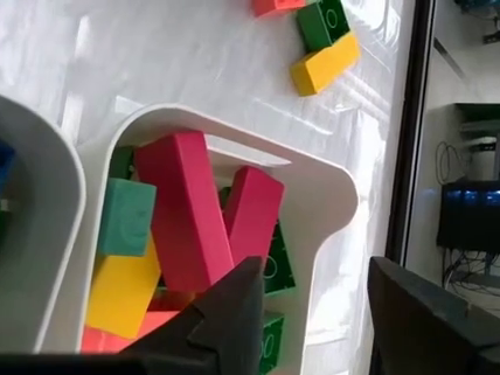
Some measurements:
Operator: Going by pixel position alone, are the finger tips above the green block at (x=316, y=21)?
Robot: No.
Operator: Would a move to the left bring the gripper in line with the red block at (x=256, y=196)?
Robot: Yes.
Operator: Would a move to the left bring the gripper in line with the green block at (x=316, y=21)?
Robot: No.
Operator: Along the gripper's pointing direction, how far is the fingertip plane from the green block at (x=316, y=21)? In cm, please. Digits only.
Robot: 21.7
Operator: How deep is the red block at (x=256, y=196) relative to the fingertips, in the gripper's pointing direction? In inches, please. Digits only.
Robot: 3.7
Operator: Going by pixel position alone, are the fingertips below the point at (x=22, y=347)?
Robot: No.
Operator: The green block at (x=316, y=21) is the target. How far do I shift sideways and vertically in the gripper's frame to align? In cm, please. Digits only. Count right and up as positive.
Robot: 1.7, 8.8
